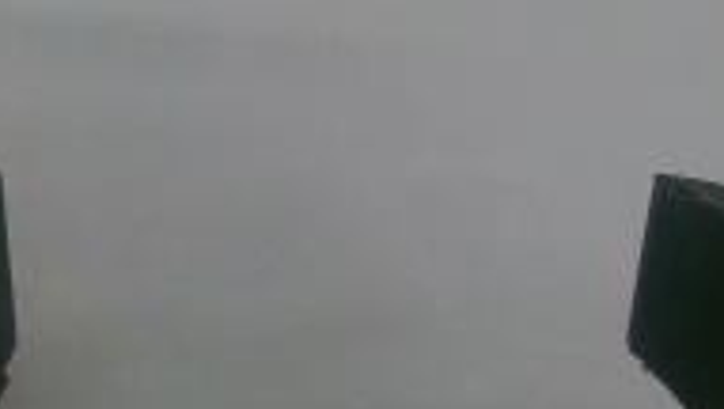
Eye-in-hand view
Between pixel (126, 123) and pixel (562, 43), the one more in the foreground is pixel (126, 123).
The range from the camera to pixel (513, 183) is 15.8 cm.
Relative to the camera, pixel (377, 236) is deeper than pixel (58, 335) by 2.7 cm.
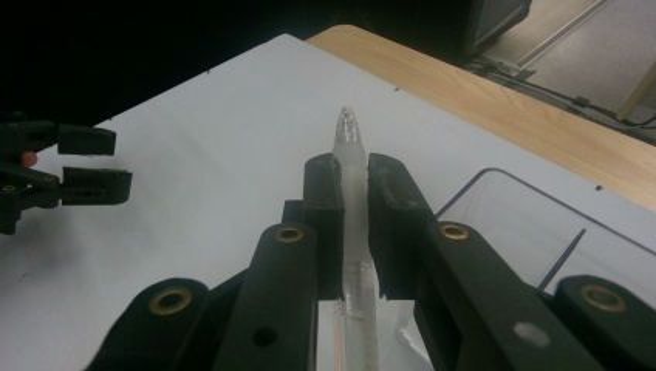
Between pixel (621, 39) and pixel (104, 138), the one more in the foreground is pixel (104, 138).
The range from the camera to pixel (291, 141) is 32.2 cm.
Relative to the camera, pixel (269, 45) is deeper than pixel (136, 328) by 38.4 cm.
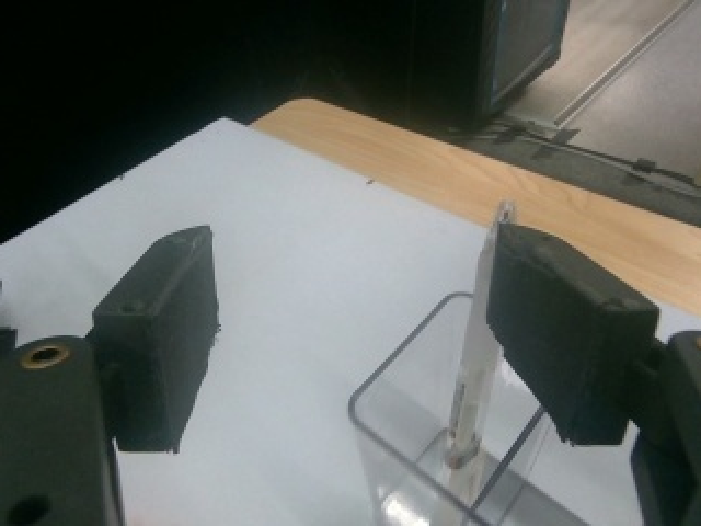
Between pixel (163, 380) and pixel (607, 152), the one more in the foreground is pixel (163, 380).
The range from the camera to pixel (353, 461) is 23.3 cm.
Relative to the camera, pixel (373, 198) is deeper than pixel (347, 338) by 8.6 cm.
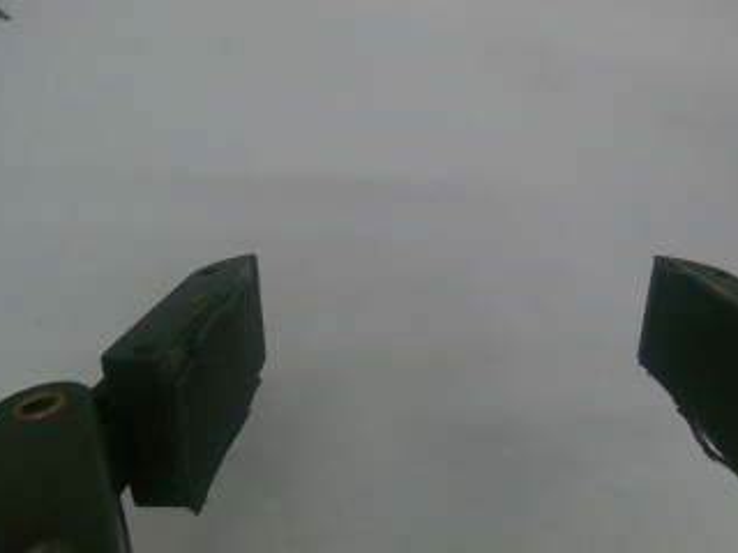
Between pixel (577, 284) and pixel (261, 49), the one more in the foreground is pixel (577, 284).
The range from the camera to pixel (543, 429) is 12.2 cm.
